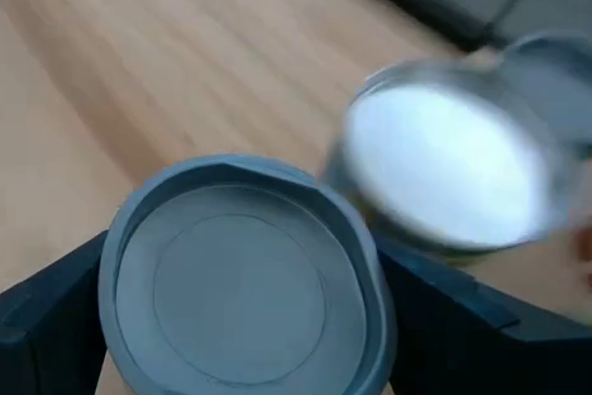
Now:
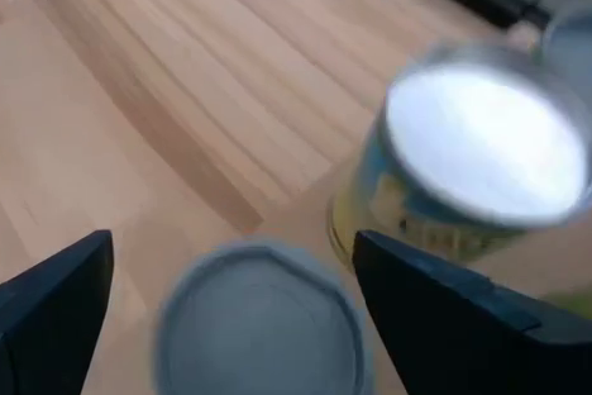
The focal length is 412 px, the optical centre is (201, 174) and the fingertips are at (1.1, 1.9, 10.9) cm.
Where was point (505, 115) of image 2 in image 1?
[463, 136]
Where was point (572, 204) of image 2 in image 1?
[524, 227]
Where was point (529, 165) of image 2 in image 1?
[486, 186]
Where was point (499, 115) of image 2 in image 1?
[457, 136]
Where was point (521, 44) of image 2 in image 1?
[480, 66]
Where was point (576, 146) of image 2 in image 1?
[534, 166]
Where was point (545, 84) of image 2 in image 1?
[503, 104]
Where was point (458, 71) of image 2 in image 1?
[418, 92]
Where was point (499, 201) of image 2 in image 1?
[452, 225]
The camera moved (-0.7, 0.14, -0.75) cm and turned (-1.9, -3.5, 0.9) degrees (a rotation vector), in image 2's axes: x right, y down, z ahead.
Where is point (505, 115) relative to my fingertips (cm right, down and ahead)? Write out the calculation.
Match in image 1: (463, 136)
Lens distortion: small
Corrected for the turn = (463, 136) rotated by (1.9, 3.5, -0.9) degrees = (500, 116)
Disparity in x = 500 - 505 = -5 px, too small to triangulate
Depth ≈ 12.9 cm
Right of the camera ≈ 9.7 cm
Down from the camera ≈ -1.9 cm
Offset = (right, down, depth) - fingertips = (9.7, -1.9, 12.9) - (1.1, 1.9, 10.9) = (8.6, -3.8, 2.0) cm
If I closed now, would that point be between the fingertips? no
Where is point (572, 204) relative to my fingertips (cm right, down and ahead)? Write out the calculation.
Match in image 1: (524, 227)
Lens distortion: small
Corrected for the turn = (524, 227) rotated by (1.9, 3.5, -0.9) degrees = (566, 210)
Disparity in x = 566 - 572 = -6 px, too small to triangulate
Depth ≈ 11.4 cm
Right of the camera = (x - centre x) * depth / focal length = (572 - 201) * 11.4 / 412 = 10.3 cm
Down from the camera = (y - centre y) * depth / focal length = (204 - 174) * 11.4 / 412 = 0.8 cm
Offset = (right, down, depth) - fingertips = (10.3, 0.8, 11.4) - (1.1, 1.9, 10.9) = (9.2, -1.1, 0.5) cm
If I closed now, would that point be between the fingertips? no
